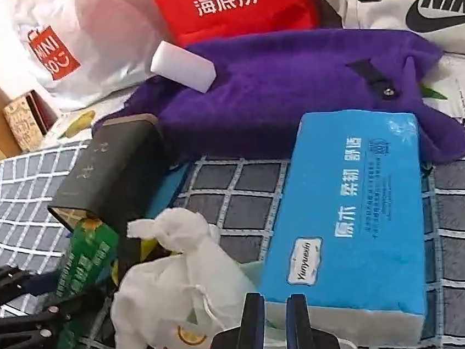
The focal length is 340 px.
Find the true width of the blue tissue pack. 8.4 cm
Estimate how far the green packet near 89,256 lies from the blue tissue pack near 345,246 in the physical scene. 20.1 cm
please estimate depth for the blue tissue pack 17.3 cm
